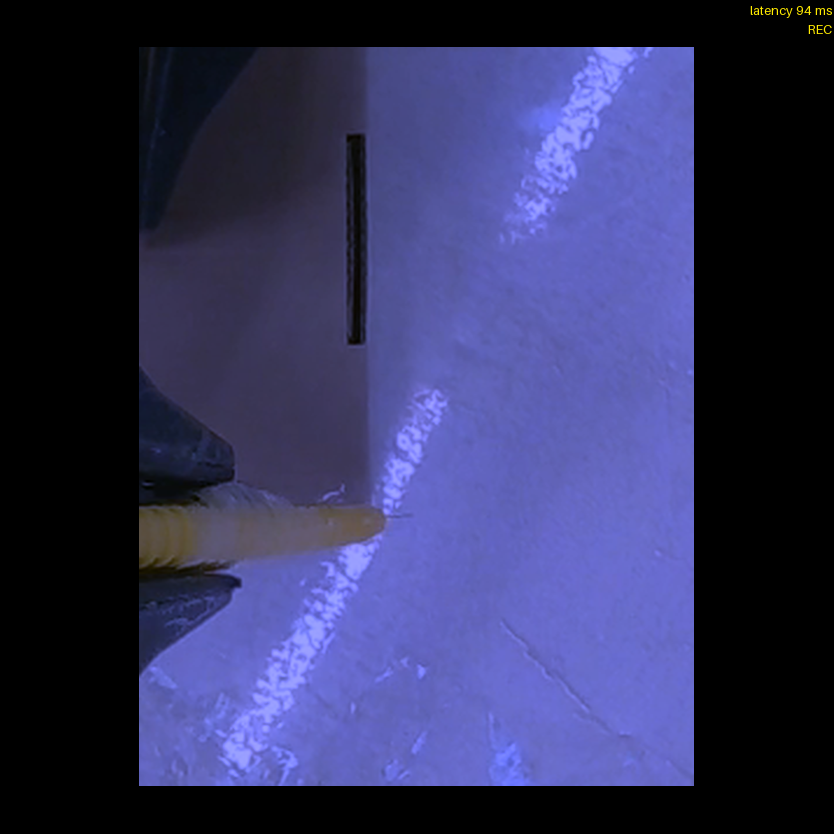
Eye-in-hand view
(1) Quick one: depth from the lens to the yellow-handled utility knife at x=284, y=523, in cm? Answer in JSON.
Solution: {"value_cm": 14.6}
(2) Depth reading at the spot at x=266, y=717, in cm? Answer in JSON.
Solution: {"value_cm": 25.2}
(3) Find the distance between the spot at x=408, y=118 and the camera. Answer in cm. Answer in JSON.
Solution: {"value_cm": 26.5}
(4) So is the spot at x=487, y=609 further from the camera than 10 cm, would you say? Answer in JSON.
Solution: {"value": true}
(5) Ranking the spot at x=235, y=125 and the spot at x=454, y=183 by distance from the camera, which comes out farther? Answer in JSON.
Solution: {"value": "spot at x=454, y=183"}
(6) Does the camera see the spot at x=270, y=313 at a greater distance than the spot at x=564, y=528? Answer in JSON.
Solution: {"value": false}
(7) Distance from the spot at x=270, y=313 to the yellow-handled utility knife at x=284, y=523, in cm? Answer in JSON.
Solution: {"value_cm": 9.1}
